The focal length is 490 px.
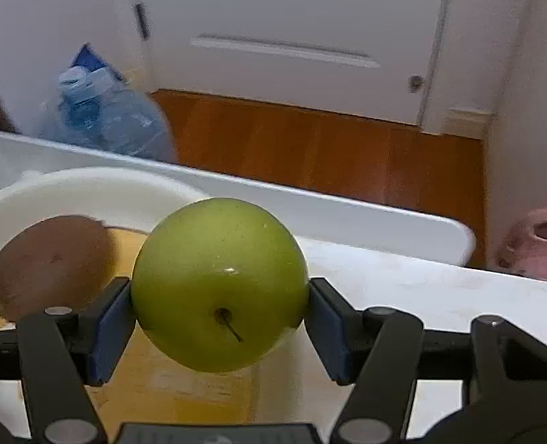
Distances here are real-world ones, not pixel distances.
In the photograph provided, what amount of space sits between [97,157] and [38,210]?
42 millimetres

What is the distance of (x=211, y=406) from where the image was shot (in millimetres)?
204

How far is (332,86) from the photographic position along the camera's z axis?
4.197ft

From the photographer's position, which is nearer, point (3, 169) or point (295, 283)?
point (295, 283)

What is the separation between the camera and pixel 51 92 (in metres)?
1.010

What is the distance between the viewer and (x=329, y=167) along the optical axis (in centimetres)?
126.5

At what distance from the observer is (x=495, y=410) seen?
0.063m

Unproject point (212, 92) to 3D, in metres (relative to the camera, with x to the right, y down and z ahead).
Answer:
(-0.174, -0.371, 1.397)

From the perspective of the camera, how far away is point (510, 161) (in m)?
1.030

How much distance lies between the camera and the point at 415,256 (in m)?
0.242

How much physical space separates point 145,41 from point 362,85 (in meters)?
0.599

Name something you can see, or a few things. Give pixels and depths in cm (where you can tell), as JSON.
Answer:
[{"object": "green apple", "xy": [220, 284], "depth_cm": 11.6}, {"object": "pale bench", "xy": [545, 327]}]

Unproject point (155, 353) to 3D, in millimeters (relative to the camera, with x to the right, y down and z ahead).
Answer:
(-52, 61, 217)

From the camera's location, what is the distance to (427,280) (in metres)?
0.240

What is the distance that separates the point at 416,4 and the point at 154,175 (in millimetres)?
978

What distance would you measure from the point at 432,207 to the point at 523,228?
0.588 metres

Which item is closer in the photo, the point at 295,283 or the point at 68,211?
the point at 295,283

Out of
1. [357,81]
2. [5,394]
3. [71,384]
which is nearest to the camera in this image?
[71,384]
